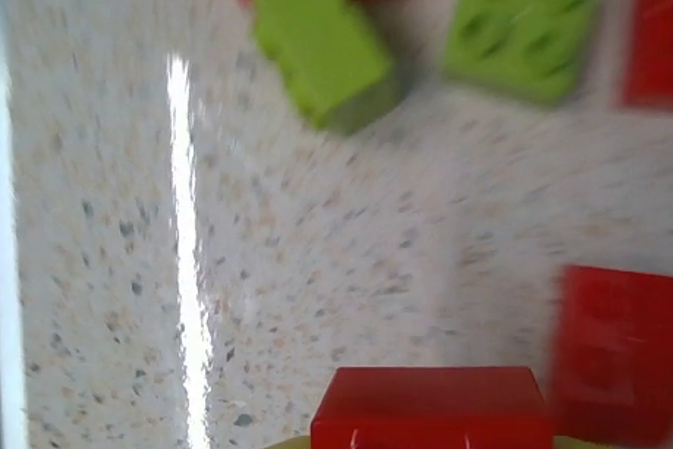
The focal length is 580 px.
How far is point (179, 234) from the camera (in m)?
0.159
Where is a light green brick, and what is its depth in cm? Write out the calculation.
Position in the image: (329, 53)
Opposite edges: (282, 71), (368, 19)
Span in pixels = sqrt((368 - 282)^2 + (71 - 19)^2) = 100 px
Real span: about 2.3 cm
Distance = focal length * real span / span in pixels = 580 * 2.3 / 100 = 13.3 cm
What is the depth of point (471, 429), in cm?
7.2
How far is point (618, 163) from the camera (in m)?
0.155
